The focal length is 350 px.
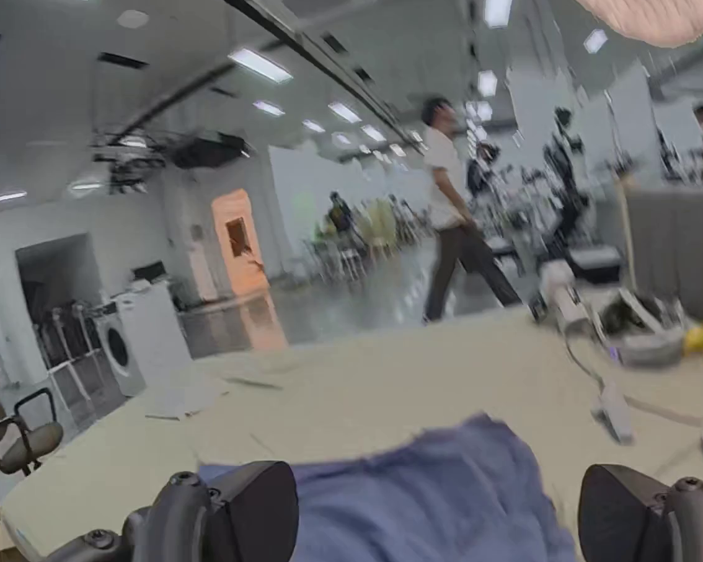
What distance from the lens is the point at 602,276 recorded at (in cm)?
222.8

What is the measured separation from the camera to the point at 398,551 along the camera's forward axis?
0.36 meters

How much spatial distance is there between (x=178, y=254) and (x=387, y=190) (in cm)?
508.2

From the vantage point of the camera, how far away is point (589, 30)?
5.02 m

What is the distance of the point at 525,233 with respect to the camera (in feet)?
13.58

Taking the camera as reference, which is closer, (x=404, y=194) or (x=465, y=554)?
(x=465, y=554)

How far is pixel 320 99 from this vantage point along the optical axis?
7.34 m

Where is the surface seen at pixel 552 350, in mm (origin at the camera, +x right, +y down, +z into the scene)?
(492, 171, 757)

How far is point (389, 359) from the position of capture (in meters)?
1.00

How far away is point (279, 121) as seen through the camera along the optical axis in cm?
743.4

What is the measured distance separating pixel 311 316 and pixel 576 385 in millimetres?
3699

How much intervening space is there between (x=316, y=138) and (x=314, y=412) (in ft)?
24.93

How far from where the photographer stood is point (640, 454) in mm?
348

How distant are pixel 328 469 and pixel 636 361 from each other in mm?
654

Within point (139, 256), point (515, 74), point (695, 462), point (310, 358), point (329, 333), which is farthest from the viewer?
point (139, 256)

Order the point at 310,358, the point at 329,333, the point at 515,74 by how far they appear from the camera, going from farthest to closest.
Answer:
1. the point at 515,74
2. the point at 329,333
3. the point at 310,358

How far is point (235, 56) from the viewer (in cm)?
390.2

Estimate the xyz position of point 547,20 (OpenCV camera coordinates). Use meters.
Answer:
(3.120, -4.869, 4.543)

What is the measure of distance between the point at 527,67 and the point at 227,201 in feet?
22.01

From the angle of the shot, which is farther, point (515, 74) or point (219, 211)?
point (219, 211)

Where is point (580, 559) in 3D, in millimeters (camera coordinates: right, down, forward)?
(233, 313, 245)

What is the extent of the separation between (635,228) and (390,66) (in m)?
7.86

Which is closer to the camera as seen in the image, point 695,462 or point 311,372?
point 695,462
